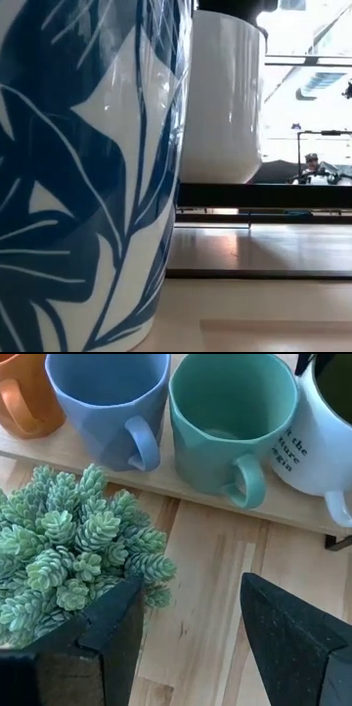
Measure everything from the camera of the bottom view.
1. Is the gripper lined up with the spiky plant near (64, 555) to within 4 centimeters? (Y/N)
N
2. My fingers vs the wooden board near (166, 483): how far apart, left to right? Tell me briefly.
Something like 1.2 centimeters left.
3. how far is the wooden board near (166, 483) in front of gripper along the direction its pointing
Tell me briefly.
Around 19.9 centimeters to go.
